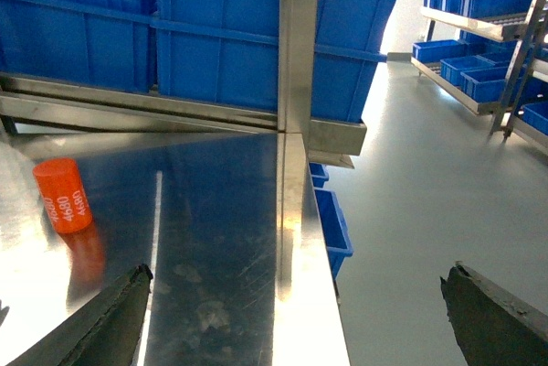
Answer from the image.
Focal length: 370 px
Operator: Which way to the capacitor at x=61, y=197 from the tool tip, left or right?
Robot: For the capacitor at x=61, y=197, it's left.
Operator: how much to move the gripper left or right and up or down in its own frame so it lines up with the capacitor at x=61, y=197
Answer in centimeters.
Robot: Move the gripper 24.8 centimeters left and 15.0 centimeters down.
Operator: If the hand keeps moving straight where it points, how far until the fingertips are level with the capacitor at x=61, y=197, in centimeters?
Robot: 29.0 centimeters along the approach axis.
